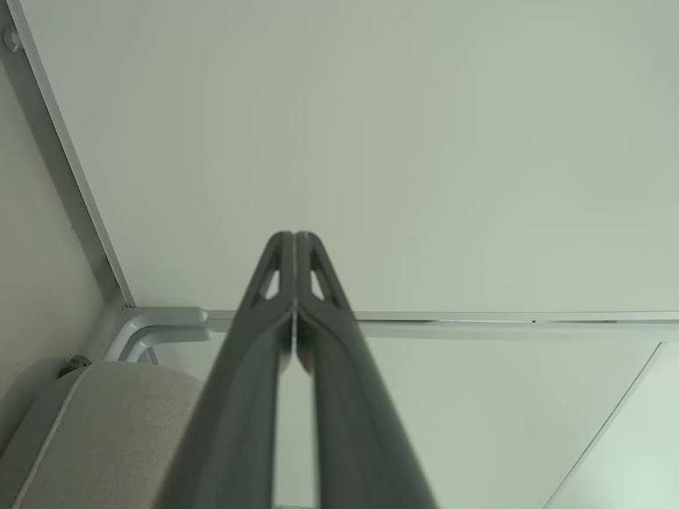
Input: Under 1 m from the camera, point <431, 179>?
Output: Yep.
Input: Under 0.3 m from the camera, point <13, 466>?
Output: Nope.
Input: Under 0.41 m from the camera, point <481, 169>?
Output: Nope.
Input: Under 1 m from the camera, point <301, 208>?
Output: Yep.
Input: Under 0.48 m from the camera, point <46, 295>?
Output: Nope.
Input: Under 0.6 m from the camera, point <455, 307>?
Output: Nope.
